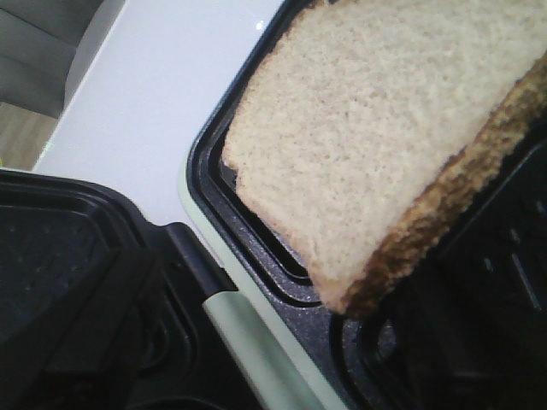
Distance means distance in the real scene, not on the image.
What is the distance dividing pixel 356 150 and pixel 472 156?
0.041m

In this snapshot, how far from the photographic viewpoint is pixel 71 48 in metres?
1.247

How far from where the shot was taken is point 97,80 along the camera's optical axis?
467 mm

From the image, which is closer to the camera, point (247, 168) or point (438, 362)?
point (438, 362)

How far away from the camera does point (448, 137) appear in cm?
13.7

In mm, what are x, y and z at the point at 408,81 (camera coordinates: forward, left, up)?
(152, -48, 38)

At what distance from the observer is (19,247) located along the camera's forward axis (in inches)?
6.42

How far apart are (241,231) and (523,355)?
143 millimetres

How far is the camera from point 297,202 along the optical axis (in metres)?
0.170

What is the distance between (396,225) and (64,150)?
0.434 meters

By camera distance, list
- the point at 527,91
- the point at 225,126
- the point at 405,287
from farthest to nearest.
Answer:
the point at 225,126 → the point at 527,91 → the point at 405,287

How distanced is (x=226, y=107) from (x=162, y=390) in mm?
145

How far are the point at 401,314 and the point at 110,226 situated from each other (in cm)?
14.8

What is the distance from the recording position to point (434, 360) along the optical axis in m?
0.078

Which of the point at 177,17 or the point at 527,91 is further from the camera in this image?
the point at 177,17

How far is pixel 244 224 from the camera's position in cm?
20.1

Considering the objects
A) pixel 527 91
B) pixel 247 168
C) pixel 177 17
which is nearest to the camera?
pixel 527 91

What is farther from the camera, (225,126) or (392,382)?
(225,126)

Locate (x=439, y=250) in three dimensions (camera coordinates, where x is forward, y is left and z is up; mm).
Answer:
(147, -58, -23)

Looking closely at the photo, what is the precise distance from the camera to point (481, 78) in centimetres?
13.5

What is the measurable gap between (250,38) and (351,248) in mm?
230

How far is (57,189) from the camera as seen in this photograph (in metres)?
0.200

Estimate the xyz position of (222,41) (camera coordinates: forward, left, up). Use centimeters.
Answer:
(34.5, 4.2, 11.9)
